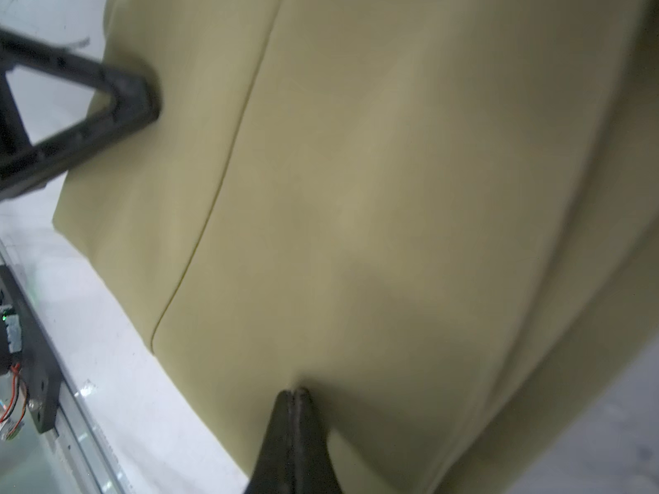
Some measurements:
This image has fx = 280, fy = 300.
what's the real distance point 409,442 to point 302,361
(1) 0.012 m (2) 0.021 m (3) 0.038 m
(3) 0.038 m
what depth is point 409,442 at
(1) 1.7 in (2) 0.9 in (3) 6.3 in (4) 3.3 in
(4) 3.3 in
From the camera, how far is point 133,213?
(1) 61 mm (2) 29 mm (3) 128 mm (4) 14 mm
(3) 128 mm
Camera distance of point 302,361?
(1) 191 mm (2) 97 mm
(2) 97 mm
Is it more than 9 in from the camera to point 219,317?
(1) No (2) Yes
(1) No
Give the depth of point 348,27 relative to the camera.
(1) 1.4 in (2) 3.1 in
(2) 3.1 in
